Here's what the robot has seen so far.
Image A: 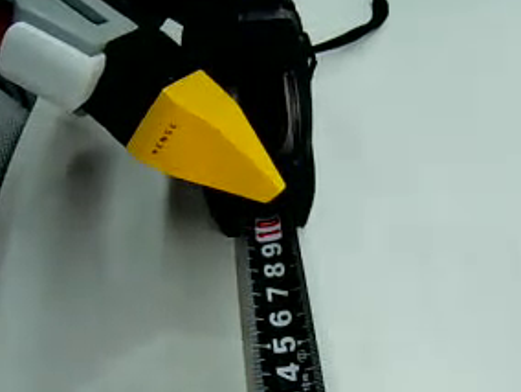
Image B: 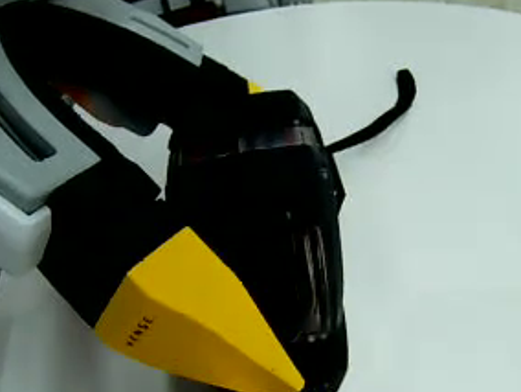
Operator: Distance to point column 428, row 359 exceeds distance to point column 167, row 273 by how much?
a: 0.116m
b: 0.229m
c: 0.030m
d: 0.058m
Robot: d: 0.058m
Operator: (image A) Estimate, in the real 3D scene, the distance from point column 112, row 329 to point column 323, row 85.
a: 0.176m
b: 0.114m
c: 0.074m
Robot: a: 0.176m
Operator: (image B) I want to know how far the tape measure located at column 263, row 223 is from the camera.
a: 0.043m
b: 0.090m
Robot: b: 0.090m
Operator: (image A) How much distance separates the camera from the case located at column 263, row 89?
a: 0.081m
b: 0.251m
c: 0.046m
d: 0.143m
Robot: d: 0.143m
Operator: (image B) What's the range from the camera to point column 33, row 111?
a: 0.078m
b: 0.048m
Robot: a: 0.078m
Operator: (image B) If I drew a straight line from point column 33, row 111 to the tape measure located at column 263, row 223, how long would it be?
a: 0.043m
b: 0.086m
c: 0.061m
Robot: c: 0.061m
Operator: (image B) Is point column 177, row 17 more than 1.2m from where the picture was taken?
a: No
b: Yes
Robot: a: No
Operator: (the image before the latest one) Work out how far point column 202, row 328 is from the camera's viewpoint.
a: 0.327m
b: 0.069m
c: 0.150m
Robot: c: 0.150m
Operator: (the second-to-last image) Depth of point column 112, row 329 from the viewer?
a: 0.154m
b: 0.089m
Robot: a: 0.154m
